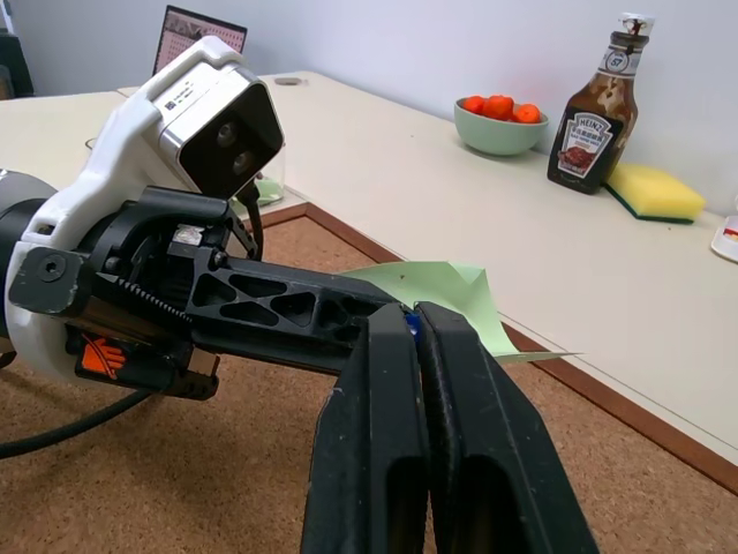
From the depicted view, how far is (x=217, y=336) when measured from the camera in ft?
0.427

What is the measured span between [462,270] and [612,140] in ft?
1.591

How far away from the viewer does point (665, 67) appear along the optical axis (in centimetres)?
54.8

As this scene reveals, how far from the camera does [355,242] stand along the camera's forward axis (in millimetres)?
371

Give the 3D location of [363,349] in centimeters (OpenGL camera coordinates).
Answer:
(0.0, -1.2, -7.7)

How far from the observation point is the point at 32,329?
120mm

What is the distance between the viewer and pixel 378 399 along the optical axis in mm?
65

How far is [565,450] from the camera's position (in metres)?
0.224

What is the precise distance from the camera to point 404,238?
0.409m

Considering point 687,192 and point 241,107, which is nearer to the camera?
point 241,107

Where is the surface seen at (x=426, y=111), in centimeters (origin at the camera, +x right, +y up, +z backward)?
(11.2, 29.5, -80.6)

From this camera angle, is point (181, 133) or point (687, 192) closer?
point (181, 133)

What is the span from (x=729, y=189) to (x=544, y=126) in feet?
0.756

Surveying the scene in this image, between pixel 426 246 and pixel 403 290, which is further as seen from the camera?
pixel 426 246

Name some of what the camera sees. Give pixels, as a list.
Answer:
- blue pushpin (412, 327)

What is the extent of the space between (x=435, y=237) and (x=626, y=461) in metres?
0.242

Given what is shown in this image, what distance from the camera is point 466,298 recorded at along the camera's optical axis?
141mm

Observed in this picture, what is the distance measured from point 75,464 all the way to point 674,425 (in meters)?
0.312
